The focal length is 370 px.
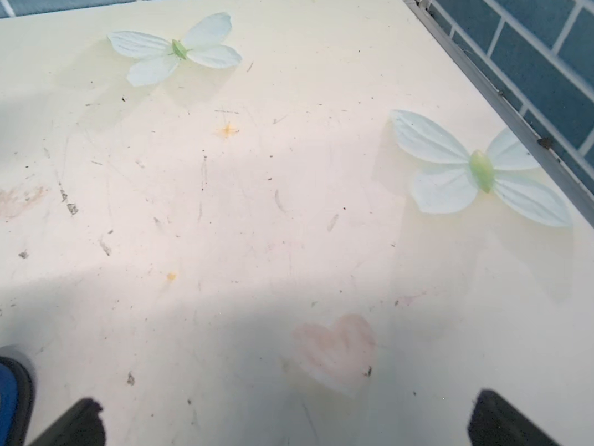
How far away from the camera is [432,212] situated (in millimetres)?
216

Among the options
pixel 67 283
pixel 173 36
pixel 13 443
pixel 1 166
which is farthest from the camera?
pixel 173 36

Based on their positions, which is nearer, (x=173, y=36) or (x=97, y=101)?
(x=97, y=101)

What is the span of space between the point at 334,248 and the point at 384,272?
1.08 inches

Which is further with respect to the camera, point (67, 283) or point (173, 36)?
point (173, 36)

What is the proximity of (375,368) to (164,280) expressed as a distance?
0.107 m

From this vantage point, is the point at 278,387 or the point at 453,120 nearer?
the point at 278,387

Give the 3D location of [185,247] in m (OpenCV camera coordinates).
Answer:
(-0.060, 0.012, 0.198)

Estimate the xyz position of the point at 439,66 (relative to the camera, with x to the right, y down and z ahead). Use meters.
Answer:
(0.111, -0.115, 0.292)

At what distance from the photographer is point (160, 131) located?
24.6cm

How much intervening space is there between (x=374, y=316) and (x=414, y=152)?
10.9cm

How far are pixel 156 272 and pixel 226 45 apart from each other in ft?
0.654

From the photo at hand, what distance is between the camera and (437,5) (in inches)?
16.36

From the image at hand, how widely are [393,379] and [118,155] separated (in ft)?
0.647

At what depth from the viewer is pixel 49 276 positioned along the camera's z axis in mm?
186

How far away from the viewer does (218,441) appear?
0.495 feet

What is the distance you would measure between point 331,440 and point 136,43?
0.305 metres

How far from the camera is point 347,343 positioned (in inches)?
6.84

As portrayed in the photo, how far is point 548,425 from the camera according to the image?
16.0cm

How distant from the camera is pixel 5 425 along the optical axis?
0.465 ft

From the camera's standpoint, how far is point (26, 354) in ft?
0.541

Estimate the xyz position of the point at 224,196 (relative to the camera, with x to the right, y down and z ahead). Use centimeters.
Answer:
(-4.3, -1.5, 21.7)

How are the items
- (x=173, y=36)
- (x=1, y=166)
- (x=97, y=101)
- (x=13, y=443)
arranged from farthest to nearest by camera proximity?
(x=173, y=36)
(x=97, y=101)
(x=1, y=166)
(x=13, y=443)
